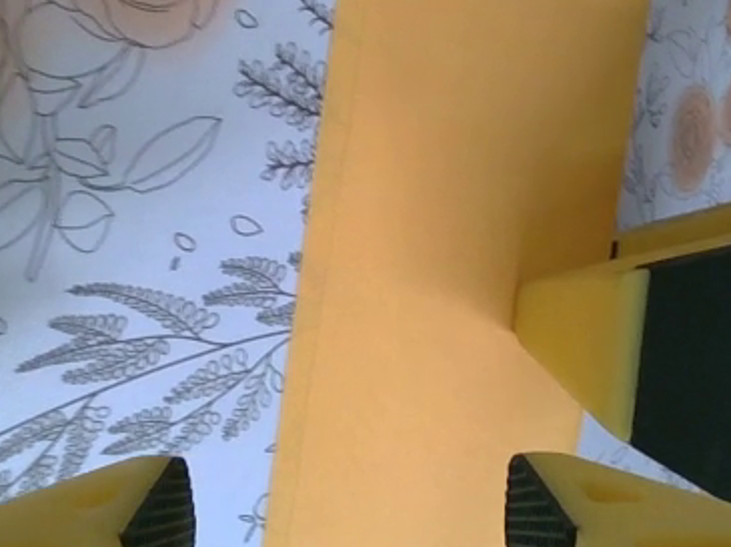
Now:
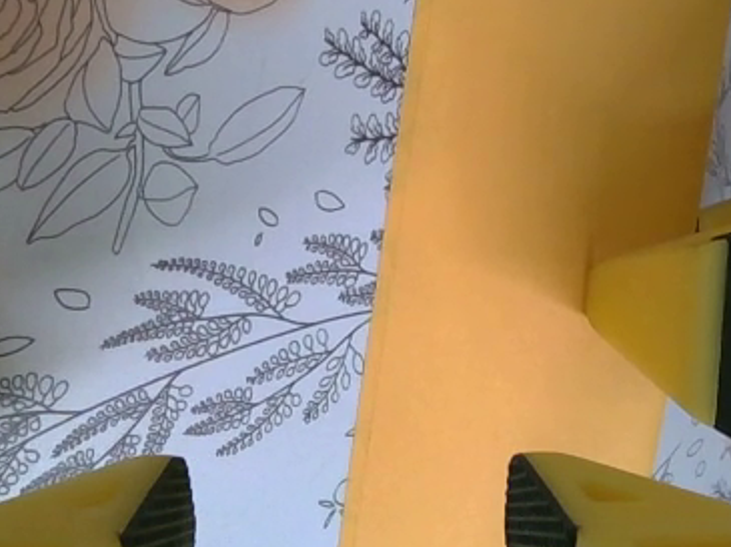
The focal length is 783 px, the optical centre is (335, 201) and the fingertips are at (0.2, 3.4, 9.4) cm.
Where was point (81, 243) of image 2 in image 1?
out of view
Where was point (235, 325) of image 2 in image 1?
[152, 347]
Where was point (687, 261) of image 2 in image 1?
[611, 287]
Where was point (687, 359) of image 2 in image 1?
[608, 378]
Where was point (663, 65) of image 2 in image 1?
[579, 90]
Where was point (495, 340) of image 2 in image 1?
[417, 356]
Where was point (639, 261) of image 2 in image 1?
[566, 284]
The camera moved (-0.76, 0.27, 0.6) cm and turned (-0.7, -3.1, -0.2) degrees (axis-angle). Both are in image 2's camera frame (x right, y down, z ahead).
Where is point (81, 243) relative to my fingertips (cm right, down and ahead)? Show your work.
Same point in image 1: out of view, so can't triangulate
Depth by eye: about 10.9 cm
Right of the camera = (x - centre x) * depth / focal length = (81 - 335) * 10.9 / 783 = -3.5 cm
Down from the camera = (y - centre y) * depth / focal length = (243 - 201) * 10.9 / 783 = 0.6 cm
From the fingertips = (right, down, depth) - fingertips = (-3.5, 0.6, 10.9) - (0.2, 3.4, 9.4) = (-3.7, -2.8, 1.5) cm
Would the fingertips close on that exact spot? no
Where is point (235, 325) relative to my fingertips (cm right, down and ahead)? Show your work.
Same point in image 1: (152, 347)
Lens distortion: small
Corrected for the turn = (152, 347) rotated by (0.7, 3.1, 0.2) degrees = (196, 335)
Shift in x = 196 - 235 = -39 px
Pixels from centre = 196 - 335 = -139 px
Depth = (focal length * move right - pixels from centre * move ahead) / shift = (783 * (-0.76) - (-139) * 0.6) / (-39) = (-595.08 - (-83.4)) / (-39) = -511.68 / (-39) = 13.1 cm
Right of the camera = (x - centre x) * depth / focal length = (235 - 335) * 13.1 / 783 = -1.7 cm
Down from the camera = (y - centre y) * depth / focal length = (325 - 201) * 13.1 / 783 = 2.1 cm
From the fingertips = (right, down, depth) - fingertips = (-1.7, 2.1, 13.1) - (0.2, 3.4, 9.4) = (-1.9, -1.3, 3.7) cm
Would the fingertips close on that exact spot? no
